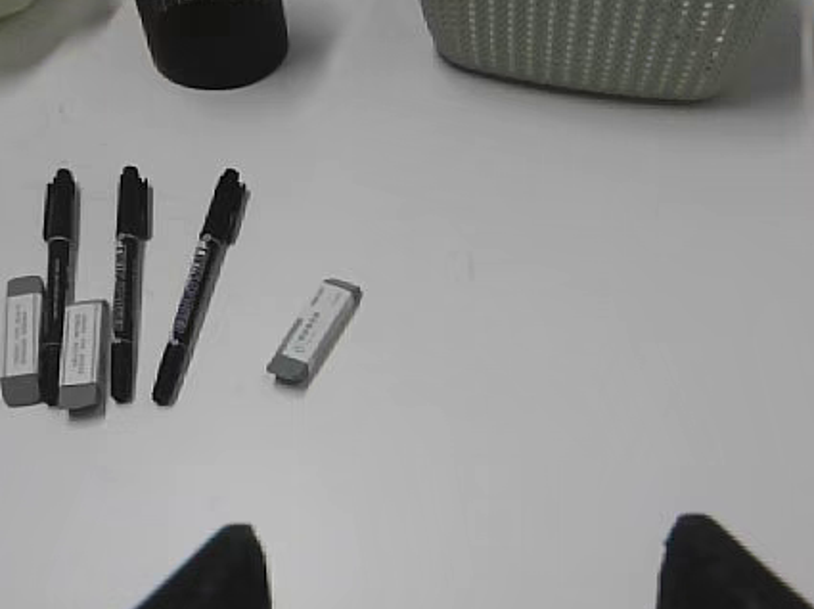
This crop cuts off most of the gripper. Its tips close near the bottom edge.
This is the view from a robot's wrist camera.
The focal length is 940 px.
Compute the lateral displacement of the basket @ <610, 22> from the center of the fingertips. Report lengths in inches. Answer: right 3.0 in
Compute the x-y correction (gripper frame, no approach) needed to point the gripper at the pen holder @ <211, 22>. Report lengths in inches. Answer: left 4.9 in, up 1.9 in
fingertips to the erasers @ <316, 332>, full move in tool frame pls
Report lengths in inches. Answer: left 2.4 in, down 2.7 in, forward 11.1 in
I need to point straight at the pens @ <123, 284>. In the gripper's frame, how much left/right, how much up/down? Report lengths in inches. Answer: left 5.9 in, down 2.1 in
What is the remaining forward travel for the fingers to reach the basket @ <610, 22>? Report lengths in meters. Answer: roughly 0.403 m
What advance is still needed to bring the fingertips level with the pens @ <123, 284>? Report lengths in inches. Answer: roughly 12.2 in
